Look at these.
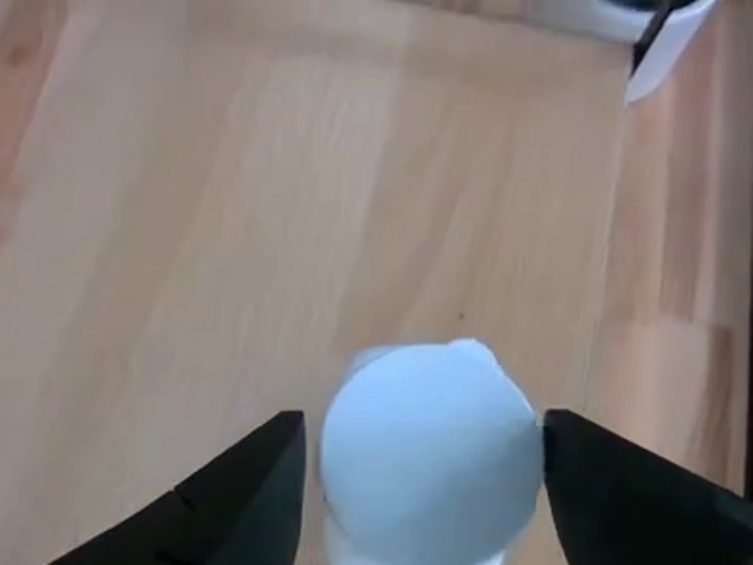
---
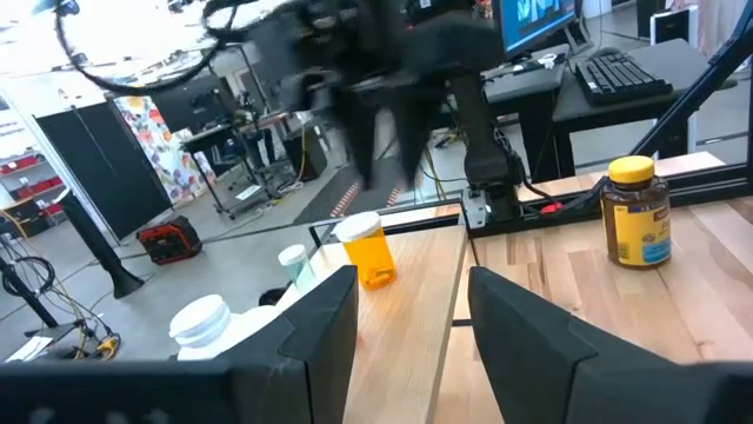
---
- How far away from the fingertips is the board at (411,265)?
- 28.6 cm.
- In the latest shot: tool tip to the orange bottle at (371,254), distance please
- 25.7 cm.
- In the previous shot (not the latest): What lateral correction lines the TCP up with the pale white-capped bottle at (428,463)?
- Left by 0.3 cm.
